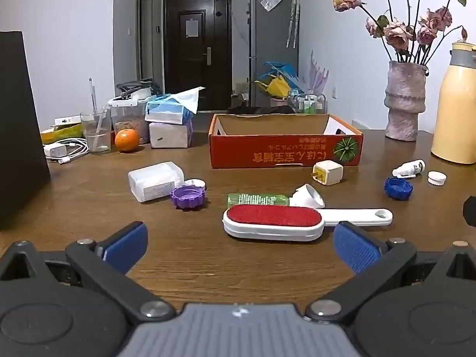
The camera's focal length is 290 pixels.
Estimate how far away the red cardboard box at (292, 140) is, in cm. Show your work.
Real span ~ 32.5 cm
Opposite edges: (209, 141), (362, 140)
Span in the image = sqrt((362 - 209)**2 + (141 - 140)**2) = 153 px
Depth = focal length * real span / span in the image = 290 * 32.5 / 153 = 61.6 cm
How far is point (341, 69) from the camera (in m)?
1.99
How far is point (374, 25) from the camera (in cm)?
76.8
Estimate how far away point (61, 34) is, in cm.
251.0
